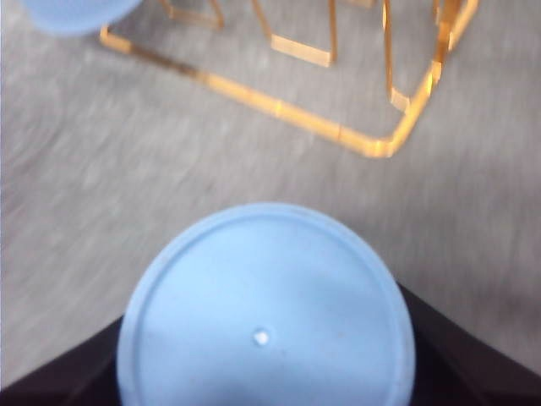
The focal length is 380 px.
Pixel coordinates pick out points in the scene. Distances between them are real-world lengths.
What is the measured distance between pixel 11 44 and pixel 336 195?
281 mm

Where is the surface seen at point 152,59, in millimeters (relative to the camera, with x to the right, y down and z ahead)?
(-85, -96, 259)

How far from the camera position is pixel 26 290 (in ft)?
0.705

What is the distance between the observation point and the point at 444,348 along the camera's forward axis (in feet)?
0.242

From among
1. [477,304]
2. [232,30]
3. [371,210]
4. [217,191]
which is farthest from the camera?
[232,30]

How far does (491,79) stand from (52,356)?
0.274 metres

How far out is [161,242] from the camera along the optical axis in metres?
0.209

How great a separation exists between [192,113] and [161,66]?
0.154ft

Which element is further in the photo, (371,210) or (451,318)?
(371,210)

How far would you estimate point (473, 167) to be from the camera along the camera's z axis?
19.1 cm

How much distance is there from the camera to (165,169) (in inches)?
8.88

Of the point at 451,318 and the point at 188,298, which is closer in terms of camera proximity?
the point at 188,298

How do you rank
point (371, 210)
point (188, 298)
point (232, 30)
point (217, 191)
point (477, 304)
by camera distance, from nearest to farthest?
1. point (188, 298)
2. point (477, 304)
3. point (371, 210)
4. point (217, 191)
5. point (232, 30)

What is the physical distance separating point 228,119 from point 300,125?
44 mm

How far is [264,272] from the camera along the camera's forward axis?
8.1 centimetres

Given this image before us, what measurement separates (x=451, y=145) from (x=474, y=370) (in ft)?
0.504

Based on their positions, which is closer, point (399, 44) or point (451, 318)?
point (451, 318)

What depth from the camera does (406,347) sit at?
74 millimetres

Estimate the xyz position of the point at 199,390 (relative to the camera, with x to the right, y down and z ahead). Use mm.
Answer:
(-15, 36, 73)

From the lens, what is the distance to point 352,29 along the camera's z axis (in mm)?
236

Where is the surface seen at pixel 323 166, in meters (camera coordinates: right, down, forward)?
(0.025, -0.019, 0.207)

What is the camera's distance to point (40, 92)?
269 mm

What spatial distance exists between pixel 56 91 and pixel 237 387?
26.6 centimetres
